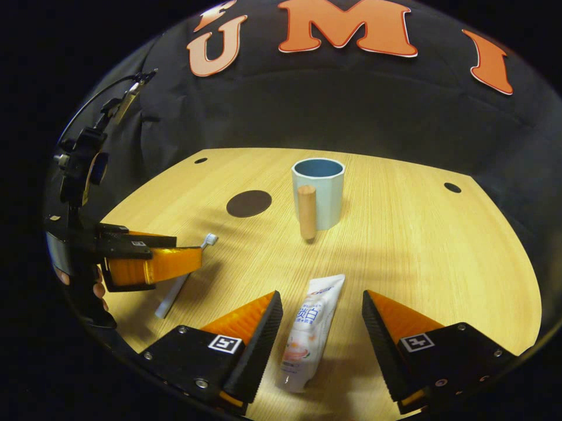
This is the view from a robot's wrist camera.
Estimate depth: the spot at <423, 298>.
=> Looks like 14.2cm.
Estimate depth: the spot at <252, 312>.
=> Looks like 10.9cm.
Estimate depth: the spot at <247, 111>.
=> Looks like 52.7cm.
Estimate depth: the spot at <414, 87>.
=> Looks like 26.8cm.
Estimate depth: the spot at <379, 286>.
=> Looks like 17.3cm.
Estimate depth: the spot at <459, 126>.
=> Looks like 26.8cm.
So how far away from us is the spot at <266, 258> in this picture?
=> 23.5cm.
